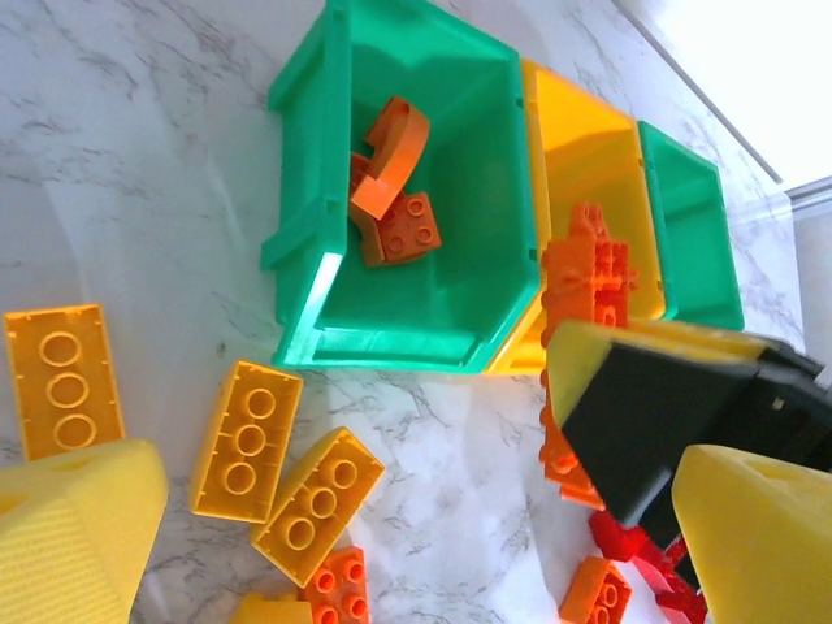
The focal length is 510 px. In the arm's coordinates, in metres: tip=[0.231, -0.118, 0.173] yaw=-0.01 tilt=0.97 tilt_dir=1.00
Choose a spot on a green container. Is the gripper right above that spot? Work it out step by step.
Green container: pixel (440, 312)
Where the gripper would land: (202, 451)
Error right in the picture ≈ 0.130 m
Error up in the picture ≈ 0.081 m
Picture right, in the arm's axes = (cos(yaw), sin(yaw)) = (cos(-0.01), sin(-0.01)) = (1.000, -0.010)
Picture up, in the arm's axes = (-sin(yaw), cos(yaw)) = (0.010, 1.000)
Move = error right × picture right + error up × picture up = 0.130 × (1.000, -0.010) + 0.081 × (0.010, 1.000) = (0.131, 0.080) m
New position = tip + move = (0.231, -0.118) + (0.131, 0.080) = (0.362, -0.038) m
Length of the move = √(0.131² + 0.080²) = 0.153 m
Lined up (within 0.02 m)? 0.153 ≥ 0.02, so no
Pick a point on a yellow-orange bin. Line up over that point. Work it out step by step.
Yellow-orange bin: pixel (585, 146)
Where the gripper would land: (202, 451)
Error right in the picture ≈ 0.231 m
Error up in the picture ≈ 0.212 m
Picture right, in the arm's axes = (cos(yaw), sin(yaw)) = (cos(-0.01), sin(-0.01)) = (1.000, -0.010)
Picture up, in the arm's axes = (-sin(yaw), cos(yaw)) = (0.010, 1.000)
Move = error right × picture right + error up × picture up = 0.231 × (1.000, -0.010) + 0.212 × (0.010, 1.000) = (0.233, 0.210) m
New position = tip + move = (0.231, -0.118) + (0.233, 0.210) = (0.464, 0.092) m
Length of the move = √(0.233² + 0.210²) = 0.314 m
Lined up already (within 0.02 m)? 0.314 ≥ 0.02, so no
